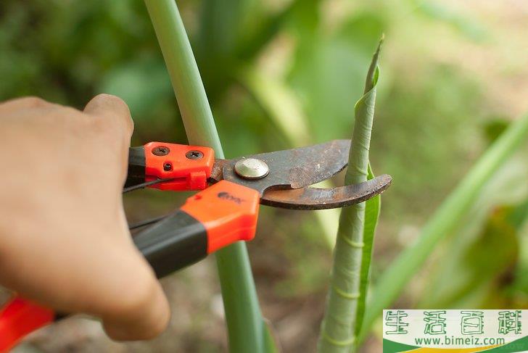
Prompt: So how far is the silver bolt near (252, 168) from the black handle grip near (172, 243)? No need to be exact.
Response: approximately 8 cm

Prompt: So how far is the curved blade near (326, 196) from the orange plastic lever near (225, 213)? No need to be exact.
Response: approximately 6 cm

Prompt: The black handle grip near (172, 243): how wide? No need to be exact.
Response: approximately 2 cm

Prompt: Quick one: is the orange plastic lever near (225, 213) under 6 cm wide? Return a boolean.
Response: true

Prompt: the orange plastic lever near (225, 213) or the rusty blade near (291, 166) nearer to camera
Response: the orange plastic lever

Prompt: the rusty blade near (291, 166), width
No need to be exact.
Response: approximately 2 cm

